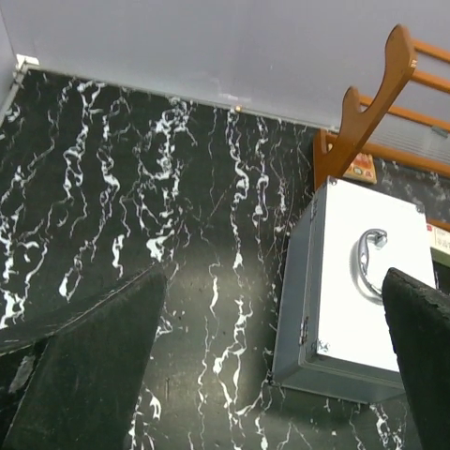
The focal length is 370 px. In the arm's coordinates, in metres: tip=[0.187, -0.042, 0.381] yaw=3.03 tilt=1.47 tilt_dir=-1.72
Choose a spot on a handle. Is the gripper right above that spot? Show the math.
Handle: at (375, 234)
Going straight down, the gripper lands at: (174, 406)
Error right in the image ≈ 0.205 m
Error up in the image ≈ 0.191 m
Image right, in the arm's axes = (cos(yaw), sin(yaw)) = (cos(3.03), sin(3.03)) = (-0.994, 0.111)
Image up, in the arm's axes = (-sin(yaw), cos(yaw)) = (-0.111, -0.994)
Move = error right × image right + error up × image up = 0.205 × (-0.994, 0.111) + 0.191 × (-0.111, -0.994) = (-0.225, -0.167) m
New position = tip + move = (0.187, -0.042) + (-0.225, -0.167) = (-0.038, -0.209) m
Distance to move = √((-0.225)² + (-0.167)²) = 0.280 m
Lined up (within 0.02 m)? 0.280 ≥ 0.02, so no
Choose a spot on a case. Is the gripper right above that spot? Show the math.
Case: at (334, 352)
Going straight down, the gripper lands at: (174, 406)
Error right in the image ≈ 0.137 m
Error up in the image ≈ 0.037 m
Image right, in the arm's axes = (cos(yaw), sin(yaw)) = (cos(3.03), sin(3.03)) = (-0.994, 0.111)
Image up, in the arm's axes = (-sin(yaw), cos(yaw)) = (-0.111, -0.994)
Move = error right × image right + error up × image up = 0.137 × (-0.994, 0.111) + 0.037 × (-0.111, -0.994) = (-0.140, -0.022) m
New position = tip + move = (0.187, -0.042) + (-0.140, -0.022) = (0.047, -0.064) m
Distance to move = √((-0.140)² + (-0.022)²) = 0.142 m
Lined up (within 0.02 m)? 0.142 ≥ 0.02, so no
